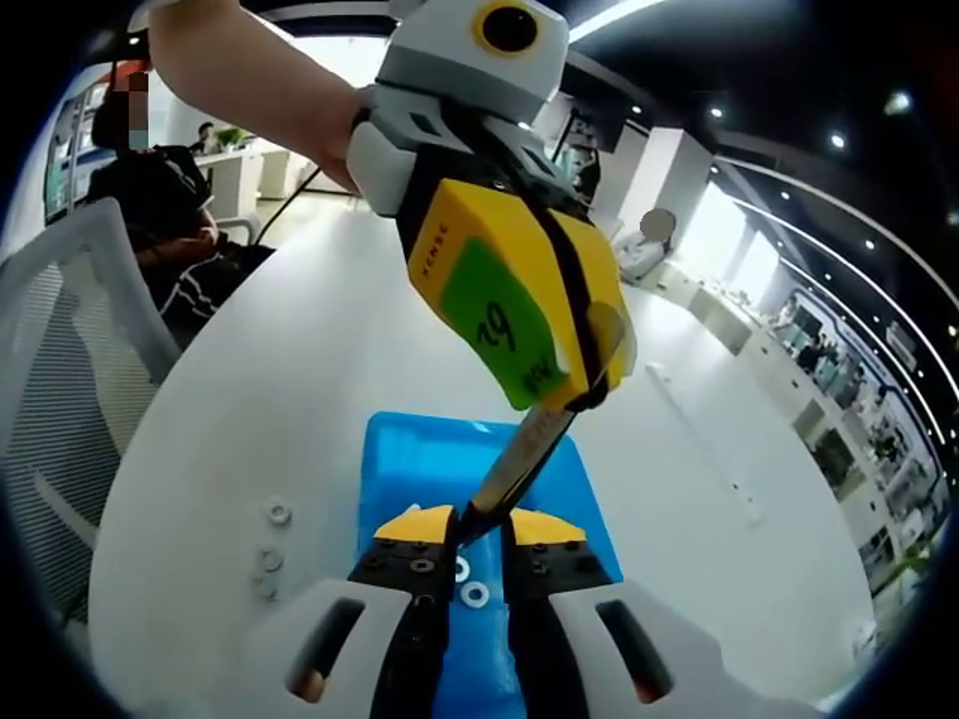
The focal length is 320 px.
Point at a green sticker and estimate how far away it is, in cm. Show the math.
Position in the image: (487, 306)
Opposite edges: (456, 263), (552, 392)
Size in the image = sqrt((552 - 456)^2 + (392 - 263)^2) = 161 px
Physical size ≈ 2.9 cm
Depth = focal length * physical size / size in the image = 320 * 2.9 / 161 = 5.8 cm
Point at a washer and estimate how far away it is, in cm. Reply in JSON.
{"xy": [474, 592], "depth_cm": 13.7}
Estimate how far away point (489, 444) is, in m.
0.18
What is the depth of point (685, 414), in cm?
36.7
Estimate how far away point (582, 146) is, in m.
1.47
